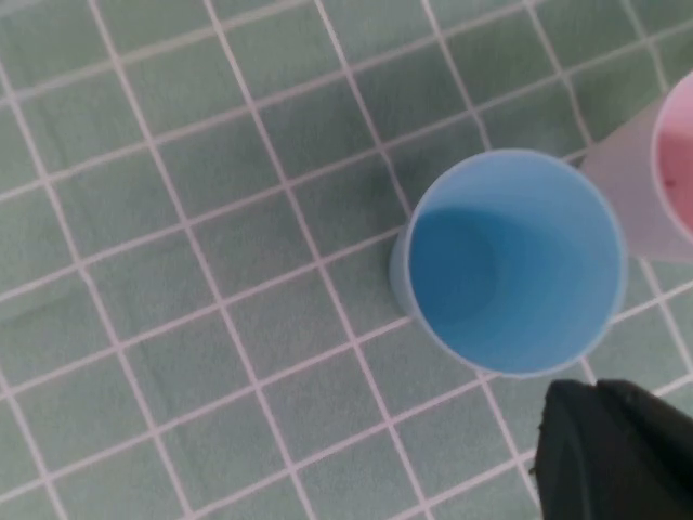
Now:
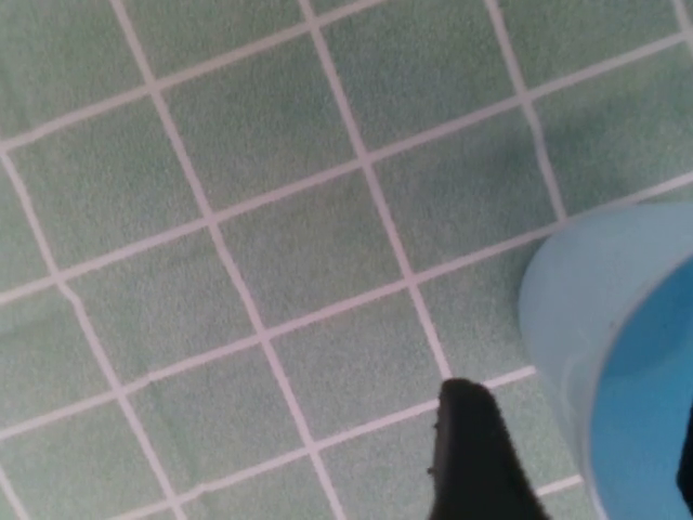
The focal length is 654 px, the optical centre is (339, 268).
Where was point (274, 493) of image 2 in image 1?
[229, 419]
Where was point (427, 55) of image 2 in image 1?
[322, 124]
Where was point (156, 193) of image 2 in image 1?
[149, 209]
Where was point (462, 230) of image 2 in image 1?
[351, 228]
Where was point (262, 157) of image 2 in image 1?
[220, 185]
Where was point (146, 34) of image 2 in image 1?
[146, 111]
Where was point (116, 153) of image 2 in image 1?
[123, 183]
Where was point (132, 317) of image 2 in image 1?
[129, 293]
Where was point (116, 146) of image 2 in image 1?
[123, 179]
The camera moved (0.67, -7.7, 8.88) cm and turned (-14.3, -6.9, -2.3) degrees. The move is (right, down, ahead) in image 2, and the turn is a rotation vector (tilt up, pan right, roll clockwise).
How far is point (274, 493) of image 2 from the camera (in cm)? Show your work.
Same point in image 1: (229, 419)
Lens distortion: small
Corrected for the turn = (229, 419) rotated by (14.3, 6.9, 2.3) degrees = (308, 249)
Disparity in y = 249 - 493 = -244 px
Pixels from centre = 249 - 268 = -19 px
Depth = (focal length * move down - pixels from centre * move ahead) / disparity = (654 * (-7.7) - (-19) * 8.88) / (-244) = (-5035.8 - (-168.72)) / (-244) = -4867.08 / (-244) = 19.9 cm
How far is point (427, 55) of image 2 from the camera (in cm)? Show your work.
Same point in image 1: (322, 124)
Lens distortion: small
Corrected for the turn = (322, 124) rotated by (14.3, 6.9, 2.3) degrees = (413, -62)
Disparity in y = -62 - 55 = -117 px
Pixels from centre = -62 - 268 = -330 px
Depth = (focal length * move down - pixels from centre * move ahead) / disparity = (654 * (-7.7) - (-330) * 8.88) / (-117) = (-5035.8 - (-2930.4)) / (-117) = -2105.4 / (-117) = 18.0 cm
